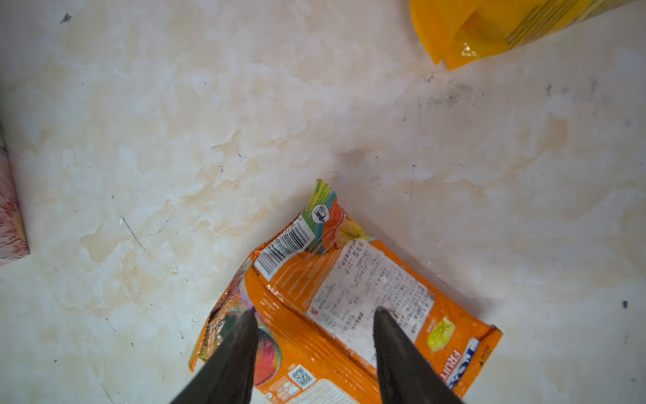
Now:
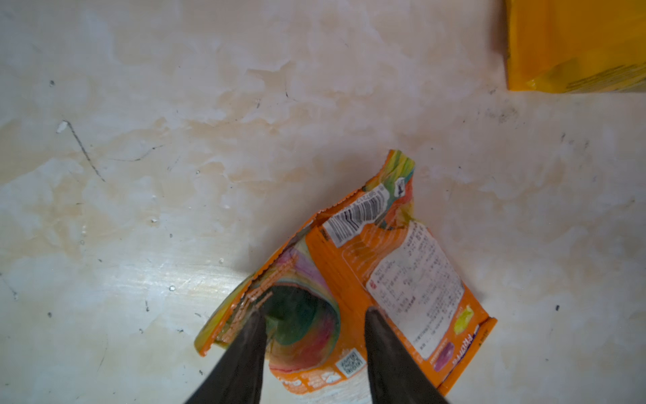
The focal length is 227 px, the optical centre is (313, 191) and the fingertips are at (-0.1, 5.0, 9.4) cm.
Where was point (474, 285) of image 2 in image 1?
[473, 289]
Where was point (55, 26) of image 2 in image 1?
[109, 163]
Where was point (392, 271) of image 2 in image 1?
[334, 294]
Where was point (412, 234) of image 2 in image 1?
[348, 252]
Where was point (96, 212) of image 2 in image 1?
[144, 272]
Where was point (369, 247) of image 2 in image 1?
[304, 275]
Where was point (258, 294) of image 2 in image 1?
[217, 323]
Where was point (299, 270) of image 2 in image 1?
[242, 301]
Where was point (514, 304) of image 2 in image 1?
[542, 306]
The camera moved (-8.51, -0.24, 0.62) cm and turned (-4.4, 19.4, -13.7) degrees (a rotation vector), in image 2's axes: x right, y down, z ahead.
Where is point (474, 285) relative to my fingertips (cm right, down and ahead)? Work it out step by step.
In image 1: (473, 289)
Lens distortion: small
Corrected for the turn = (473, 289) rotated by (4.4, -19.4, 13.7) degrees = (355, 278)
Disparity in x = 355 - 474 = -119 px
Pixels from centre = 355 - 313 = 42 px
Depth = (focal length * move right - pixels from centre * move ahead) / disparity = (227 * (-8.51) - 42 * 0.62) / (-119) = (-1931.77 - 26.04) / (-119) = -1957.81 / (-119) = 16.5 cm
Right of the camera: about 11.8 cm
Down from the camera: about 6.4 cm
Offset = (right, down, depth) - fingertips = (11.8, 6.4, 16.5) - (-0.1, 5.0, 9.4) = (11.9, 1.4, 7.1) cm
Between the fingers? no
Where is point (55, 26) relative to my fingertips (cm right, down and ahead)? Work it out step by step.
In image 1: (109, 163)
Lens distortion: small
Corrected for the turn = (109, 163) rotated by (4.4, -19.4, 13.7) degrees = (-86, 36)
Disparity in x = -86 - 55 = -141 px
Pixels from centre = -86 - 313 = -399 px
Depth = (focal length * move right - pixels from centre * move ahead) / disparity = (227 * (-8.51) - (-399) * 0.62) / (-141) = (-1931.77 - (-247.38)) / (-141) = -1684.39 / (-141) = 11.9 cm
Right of the camera: about -13.6 cm
Down from the camera: about -8.2 cm
Offset = (right, down, depth) - fingertips = (-13.6, -8.2, 11.9) - (-0.1, 5.0, 9.4) = (-13.5, -13.2, 2.5) cm
Between the fingers? no
